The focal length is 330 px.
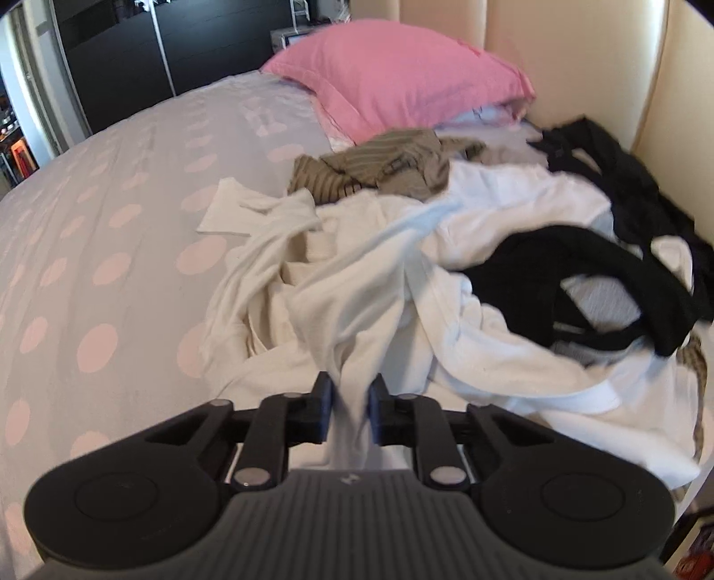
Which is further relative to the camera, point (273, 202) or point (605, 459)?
point (273, 202)

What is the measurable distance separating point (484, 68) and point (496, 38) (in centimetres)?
16.6

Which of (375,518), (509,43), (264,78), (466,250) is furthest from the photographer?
(264,78)

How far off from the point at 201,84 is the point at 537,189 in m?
2.345

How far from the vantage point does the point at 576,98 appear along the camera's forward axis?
47.5 centimetres

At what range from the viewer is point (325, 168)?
1.581 feet

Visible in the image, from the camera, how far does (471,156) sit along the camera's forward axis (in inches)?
14.02

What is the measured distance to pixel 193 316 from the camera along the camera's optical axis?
1.155 feet

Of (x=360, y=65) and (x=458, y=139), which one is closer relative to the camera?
(x=458, y=139)

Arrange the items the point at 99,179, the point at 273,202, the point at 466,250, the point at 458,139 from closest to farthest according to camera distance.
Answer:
the point at 466,250 → the point at 458,139 → the point at 273,202 → the point at 99,179

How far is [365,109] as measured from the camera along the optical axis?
0.577 metres

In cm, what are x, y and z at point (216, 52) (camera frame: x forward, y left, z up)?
(161.2, 92.2, 164.5)

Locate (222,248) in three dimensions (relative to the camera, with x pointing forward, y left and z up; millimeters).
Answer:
(422, 179, 71)

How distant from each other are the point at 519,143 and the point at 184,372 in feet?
2.311

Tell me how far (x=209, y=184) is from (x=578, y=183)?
57.1 cm

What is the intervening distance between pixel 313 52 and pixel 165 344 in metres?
0.823

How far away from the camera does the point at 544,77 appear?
52.2cm

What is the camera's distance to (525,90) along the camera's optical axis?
0.573m

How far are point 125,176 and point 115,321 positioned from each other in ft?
1.601

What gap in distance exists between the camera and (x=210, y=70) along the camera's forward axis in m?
1.690

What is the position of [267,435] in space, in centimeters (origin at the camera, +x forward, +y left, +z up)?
(7.2, 2.1, -3.1)

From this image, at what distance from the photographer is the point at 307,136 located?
62.9cm

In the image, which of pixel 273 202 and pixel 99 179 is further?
pixel 99 179
